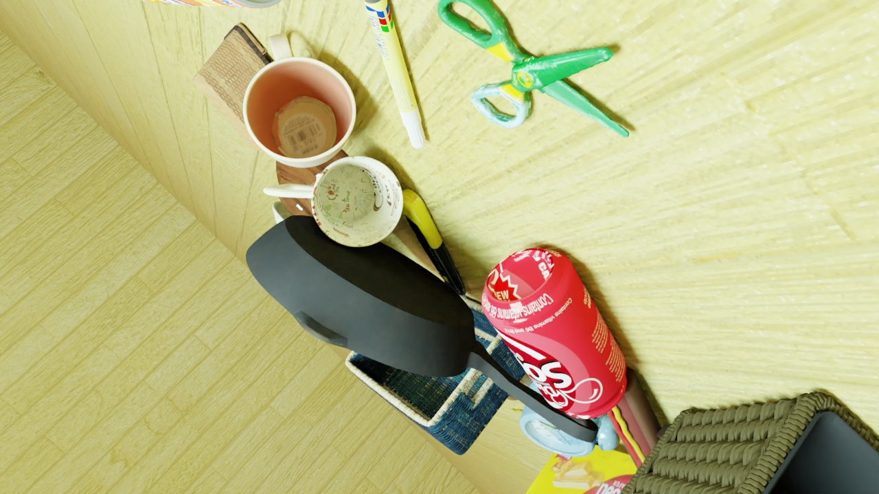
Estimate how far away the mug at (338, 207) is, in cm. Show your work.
Edge pixels: (263, 191), (403, 191)
True size across the line of sight ≈ 13.2 cm
Size in the image = 403 - 263 = 140 px
Focal length ≈ 630 px
Distance from the camera = focal length · true size / size in the image = 630 · 13.2 / 140 = 59.4 cm
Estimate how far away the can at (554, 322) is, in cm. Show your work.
Edge pixels: (507, 257), (609, 409)
True size across the line of sight ≈ 14.5 cm
Size in the image = √((609 - 507)² + (409 - 257)²) = 183 px
Distance from the camera = focal length · true size / size in the image = 630 · 14.5 / 183 = 49.9 cm
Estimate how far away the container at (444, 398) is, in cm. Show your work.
Edge pixels: (351, 352), (470, 447)
True size across the line of sight ≈ 17.6 cm
Size in the image = √((470 - 351)² + (447 - 352)²) = 152 px
Distance from the camera = focal length · true size / size in the image = 630 · 17.6 / 152 = 72.9 cm
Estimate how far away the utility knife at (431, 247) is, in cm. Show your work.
Edge pixels: (403, 189), (462, 295)
True size across the line of sight ≈ 12.6 cm
Size in the image = √((462 - 403)² + (295 - 189)²) = 121 px
Distance from the camera = focal length · true size / size in the image = 630 · 12.6 / 121 = 65.6 cm
